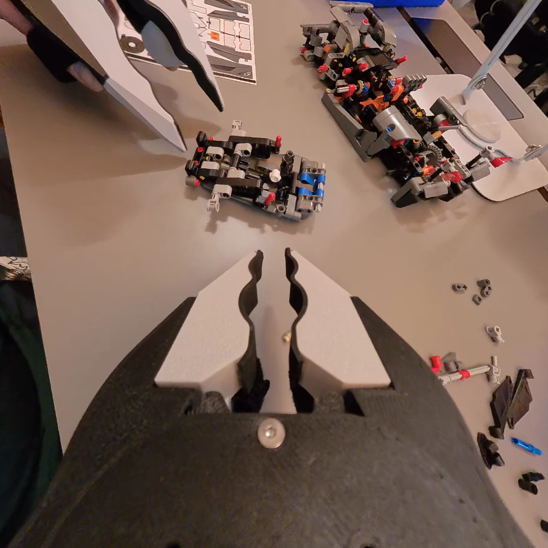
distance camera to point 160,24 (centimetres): 17.5
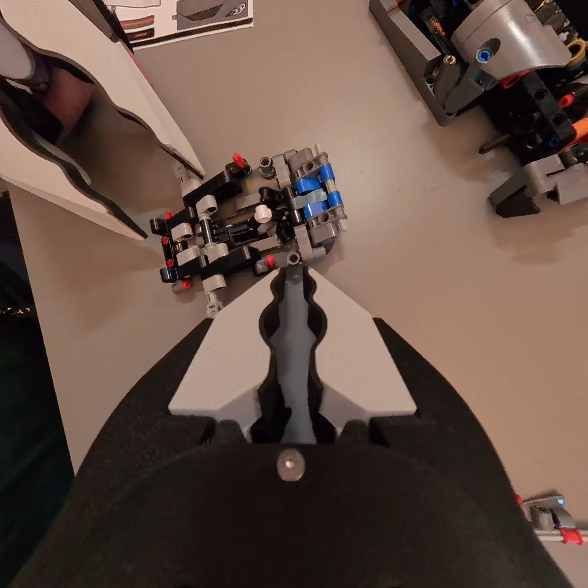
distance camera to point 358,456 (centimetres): 5.1
